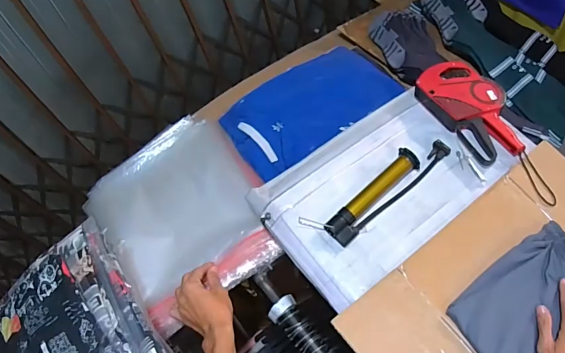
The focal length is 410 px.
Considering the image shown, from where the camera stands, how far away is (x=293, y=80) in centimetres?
93.6

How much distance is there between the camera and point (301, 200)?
2.149 feet

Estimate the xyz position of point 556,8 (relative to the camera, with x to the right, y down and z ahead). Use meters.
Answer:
(0.814, -0.595, 0.997)

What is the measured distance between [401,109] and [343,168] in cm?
16.8

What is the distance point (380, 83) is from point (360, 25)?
0.223m

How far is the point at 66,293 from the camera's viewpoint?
20.57 inches

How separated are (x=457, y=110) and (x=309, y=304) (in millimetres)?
455

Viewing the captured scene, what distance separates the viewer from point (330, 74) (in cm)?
92.2

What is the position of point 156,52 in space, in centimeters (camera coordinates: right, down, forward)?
(-48.8, -49.6, 147.8)

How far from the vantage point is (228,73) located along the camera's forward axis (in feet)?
5.904

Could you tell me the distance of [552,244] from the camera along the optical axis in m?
0.511

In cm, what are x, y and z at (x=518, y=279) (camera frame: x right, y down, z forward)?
(34.0, 13.6, 50.3)

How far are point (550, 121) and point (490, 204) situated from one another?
382 mm

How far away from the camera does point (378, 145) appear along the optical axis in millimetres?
695

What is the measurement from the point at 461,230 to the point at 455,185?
8.7 cm

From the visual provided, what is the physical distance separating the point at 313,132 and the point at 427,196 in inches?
11.27

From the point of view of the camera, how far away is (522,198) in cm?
58.2

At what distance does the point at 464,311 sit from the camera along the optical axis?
1.654 ft
